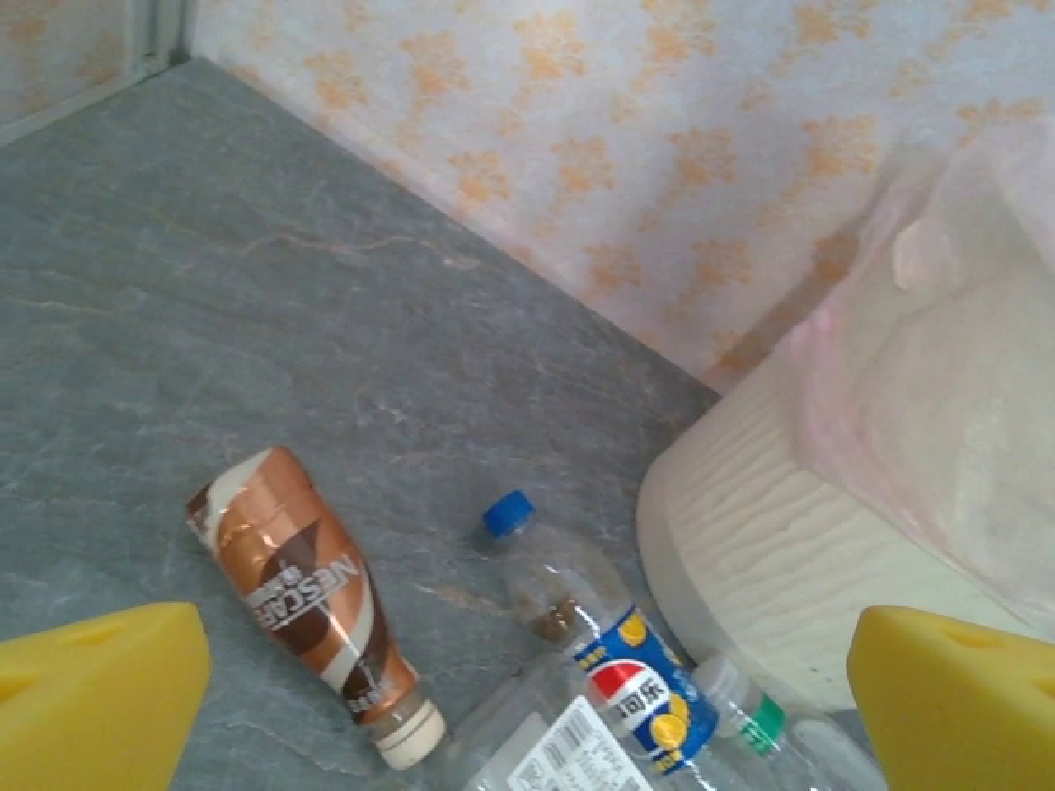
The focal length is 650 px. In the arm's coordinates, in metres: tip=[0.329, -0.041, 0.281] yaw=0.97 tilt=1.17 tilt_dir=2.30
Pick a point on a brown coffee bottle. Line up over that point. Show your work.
Brown coffee bottle: pixel (304, 594)
Where the gripper would land: below the picture
Offset right in the picture ≈ 0.004 m
Offset up in the picture ≈ 0.079 m
Picture right, in the arm's axes = (cos(yaw), sin(yaw)) = (cos(0.97), sin(0.97)) = (0.565, 0.825)
Picture up, in the arm's axes = (-sin(yaw), cos(yaw)) = (-0.825, 0.565)
Move = offset right * picture right + offset up * picture up = 0.004 * (0.565, 0.825) + 0.079 * (-0.825, 0.565) = (-0.063, 0.048) m
Goal = tip + move = (0.329, -0.041) + (-0.063, 0.048) = (0.266, 0.007) m
Distance to move = sqrt((-0.063)^2 + 0.048^2) = 0.079 m
Lined up before moving (within 0.02 m)? 0.079 >= 0.02, so no
